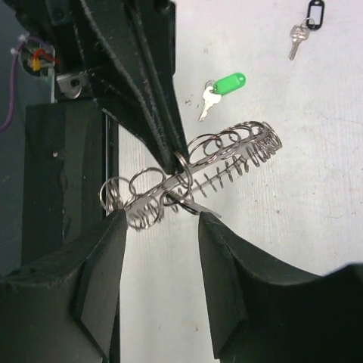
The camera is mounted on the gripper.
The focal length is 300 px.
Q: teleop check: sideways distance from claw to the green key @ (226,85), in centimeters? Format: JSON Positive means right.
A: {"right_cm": 8.7}
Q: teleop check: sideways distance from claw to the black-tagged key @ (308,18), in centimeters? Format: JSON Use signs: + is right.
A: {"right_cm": 20.3}
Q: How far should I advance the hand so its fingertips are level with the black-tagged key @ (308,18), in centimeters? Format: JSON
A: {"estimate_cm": 36.4}
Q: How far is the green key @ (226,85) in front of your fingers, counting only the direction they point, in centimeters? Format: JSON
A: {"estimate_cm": 29.7}
